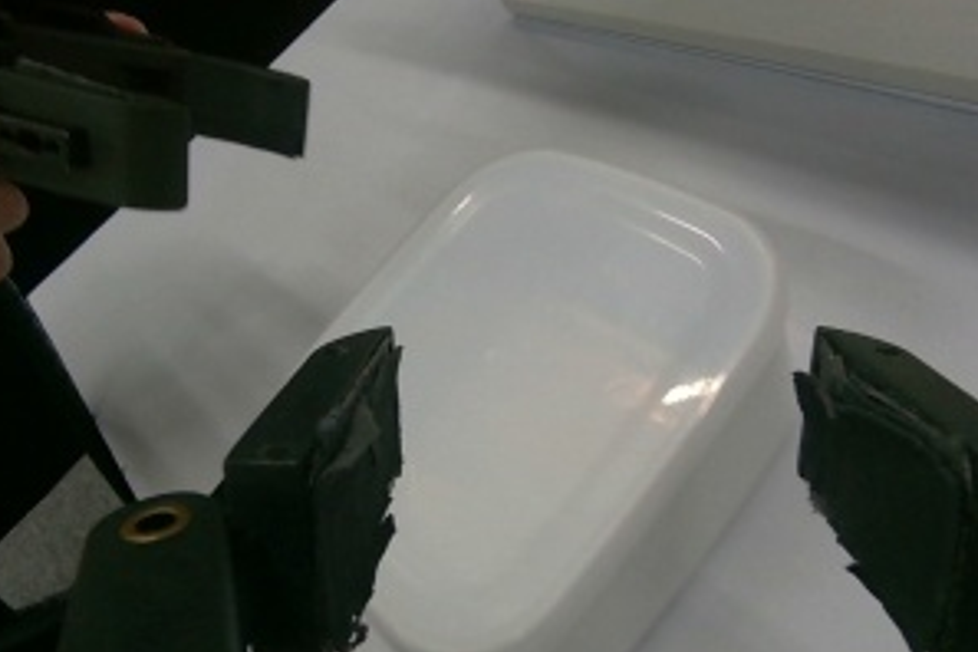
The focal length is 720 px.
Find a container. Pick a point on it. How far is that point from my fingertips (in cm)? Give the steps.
Where the fingertips would meet: at (598, 380), depth ≈ 11.2 cm
Container: at (571, 353), depth ≈ 17.2 cm
Ahead = object depth - fingertip depth = 17.2 - 11.2 = 6.0 cm
Right of the fingertips ≈ -0.2 cm
Down from the fingertips ≈ -0.3 cm
Straight-line distance = √(ahead² + right² + down²) = √(6.0² + (-0.2)² + (-0.3)²) = 6.0 cm
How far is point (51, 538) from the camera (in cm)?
126.3
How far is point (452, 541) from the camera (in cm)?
15.8
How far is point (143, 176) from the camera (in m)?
0.152
